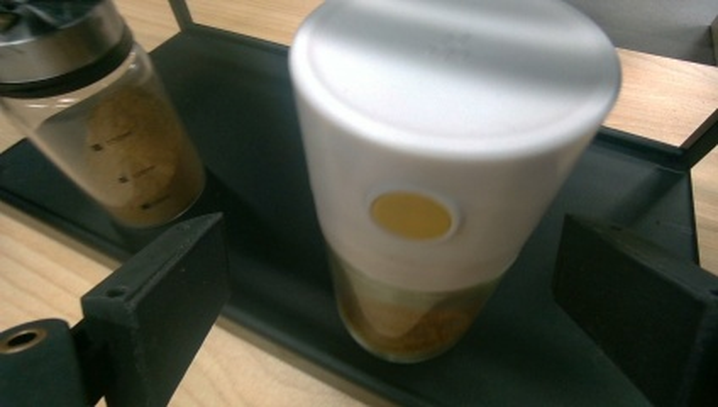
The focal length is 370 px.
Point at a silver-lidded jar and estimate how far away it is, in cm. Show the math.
Position in the image: (102, 128)
Endpoints: (35, 144), (153, 64)
Span in pixels = √((153 - 35)² + (144 - 64)²) = 143 px
True span ≈ 5.0 cm
Depth = focal length × true span / span in pixels = 370 × 5.0 / 143 = 12.9 cm
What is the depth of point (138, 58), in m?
0.135
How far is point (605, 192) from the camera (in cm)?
18.8
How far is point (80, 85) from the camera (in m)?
0.120
